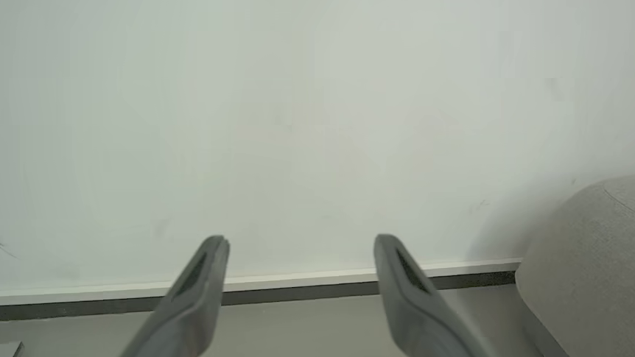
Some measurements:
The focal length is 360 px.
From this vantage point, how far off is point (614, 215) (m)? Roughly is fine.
0.51 metres
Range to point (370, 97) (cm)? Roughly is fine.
56 centimetres
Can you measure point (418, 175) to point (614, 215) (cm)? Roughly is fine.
27 centimetres
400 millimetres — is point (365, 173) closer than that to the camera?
no
